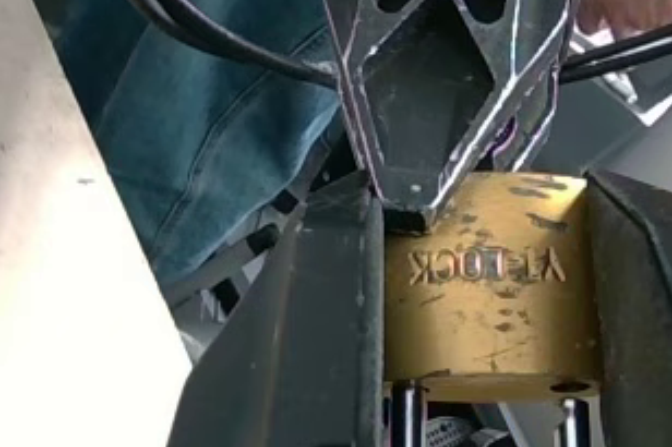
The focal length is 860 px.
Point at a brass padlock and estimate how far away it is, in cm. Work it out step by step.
Location: (492, 295)
Opposite edges: (493, 175), (493, 400)
Size in the image = 400 − 175 = 225 px
Physical size ≈ 2.4 cm
Depth = focal length × physical size / size in the image = 860 × 2.4 / 225 = 9.2 cm
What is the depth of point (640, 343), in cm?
7.6
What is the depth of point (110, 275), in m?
0.22
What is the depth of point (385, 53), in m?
0.10
